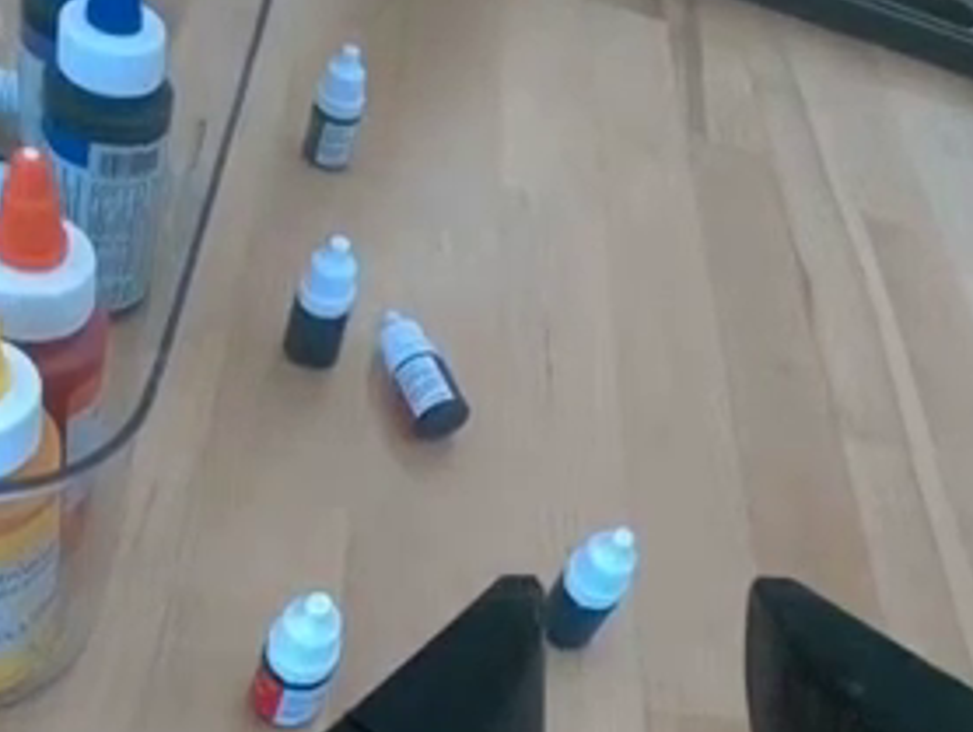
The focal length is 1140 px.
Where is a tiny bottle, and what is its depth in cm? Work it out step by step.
Pixel: (330, 281)
Opposite edges: (306, 367), (339, 237)
Span in pixels = √((339 - 306)² + (367 - 237)²) = 134 px
Physical span ≈ 4.5 cm
Distance from the camera = focal length × physical span / span in pixels = 1140 × 4.5 / 134 = 38.3 cm
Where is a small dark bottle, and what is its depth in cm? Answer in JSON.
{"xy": [414, 362], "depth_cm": 37.0}
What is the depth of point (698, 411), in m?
0.42
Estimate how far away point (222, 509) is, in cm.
32.8
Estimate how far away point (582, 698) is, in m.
0.33
